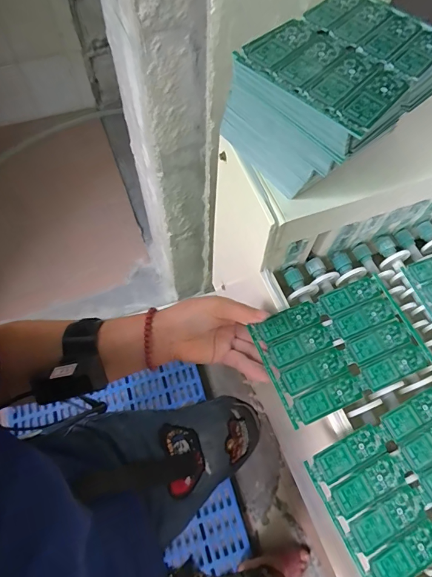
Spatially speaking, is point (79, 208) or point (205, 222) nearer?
point (205, 222)

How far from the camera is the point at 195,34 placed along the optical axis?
58.9 centimetres

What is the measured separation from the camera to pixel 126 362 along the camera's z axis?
1.345 ft

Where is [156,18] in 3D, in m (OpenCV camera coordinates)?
(-0.091, -0.410, 0.555)

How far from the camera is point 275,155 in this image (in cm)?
36.6

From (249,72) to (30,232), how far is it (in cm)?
182.3

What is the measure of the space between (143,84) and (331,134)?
516 mm

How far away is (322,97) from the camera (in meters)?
0.28

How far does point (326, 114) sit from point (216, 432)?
56.0 centimetres

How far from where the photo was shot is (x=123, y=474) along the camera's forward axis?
47.7 centimetres

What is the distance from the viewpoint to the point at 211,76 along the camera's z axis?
2.183ft

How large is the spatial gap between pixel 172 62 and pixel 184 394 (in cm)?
57.7

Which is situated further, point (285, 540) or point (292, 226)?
point (285, 540)

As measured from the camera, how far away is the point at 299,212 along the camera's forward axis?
38.4cm

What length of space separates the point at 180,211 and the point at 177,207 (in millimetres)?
26

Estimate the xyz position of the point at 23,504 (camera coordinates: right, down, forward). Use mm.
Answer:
(-130, 146, 268)

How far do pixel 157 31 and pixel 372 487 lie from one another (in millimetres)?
671

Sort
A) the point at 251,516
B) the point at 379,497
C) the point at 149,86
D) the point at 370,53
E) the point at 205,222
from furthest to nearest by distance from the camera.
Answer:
1. the point at 251,516
2. the point at 205,222
3. the point at 149,86
4. the point at 379,497
5. the point at 370,53

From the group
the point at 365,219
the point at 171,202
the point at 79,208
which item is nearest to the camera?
the point at 365,219

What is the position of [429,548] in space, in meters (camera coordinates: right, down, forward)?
(0.192, 0.232, 0.341)

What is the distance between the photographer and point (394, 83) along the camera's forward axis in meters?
0.29

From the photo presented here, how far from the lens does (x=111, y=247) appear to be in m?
1.94
